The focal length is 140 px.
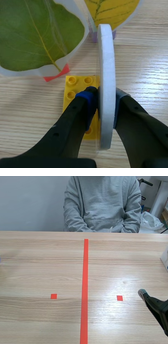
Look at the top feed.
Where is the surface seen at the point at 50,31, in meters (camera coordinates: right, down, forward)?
(-0.026, -0.041, 0.111)

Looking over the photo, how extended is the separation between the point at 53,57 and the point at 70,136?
0.077m

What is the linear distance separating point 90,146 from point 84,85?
7.5cm

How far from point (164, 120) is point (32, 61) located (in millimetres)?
146

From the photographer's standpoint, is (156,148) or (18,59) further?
(18,59)

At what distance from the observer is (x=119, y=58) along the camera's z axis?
18.2 centimetres

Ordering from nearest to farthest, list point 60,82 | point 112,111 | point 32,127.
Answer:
1. point 112,111
2. point 32,127
3. point 60,82

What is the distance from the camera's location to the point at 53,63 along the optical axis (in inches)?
5.64

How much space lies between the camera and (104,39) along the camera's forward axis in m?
0.107

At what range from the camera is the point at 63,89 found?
0.169 meters

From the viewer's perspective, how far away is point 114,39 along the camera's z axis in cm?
19.4

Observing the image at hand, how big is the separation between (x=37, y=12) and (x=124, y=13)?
100 mm

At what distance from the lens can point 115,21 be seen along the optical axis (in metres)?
0.161

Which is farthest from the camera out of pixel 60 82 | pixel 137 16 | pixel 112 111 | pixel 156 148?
pixel 137 16

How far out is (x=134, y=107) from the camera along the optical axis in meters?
0.109

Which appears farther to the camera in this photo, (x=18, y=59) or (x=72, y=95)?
(x=72, y=95)

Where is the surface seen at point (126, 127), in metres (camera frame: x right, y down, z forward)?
(0.035, 0.036, 0.114)

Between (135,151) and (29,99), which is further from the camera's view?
(29,99)

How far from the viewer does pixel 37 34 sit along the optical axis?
107 mm

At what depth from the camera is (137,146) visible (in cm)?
9.8

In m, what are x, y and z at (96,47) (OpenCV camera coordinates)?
(0.017, -0.049, 0.192)

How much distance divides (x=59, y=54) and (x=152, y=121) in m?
0.098
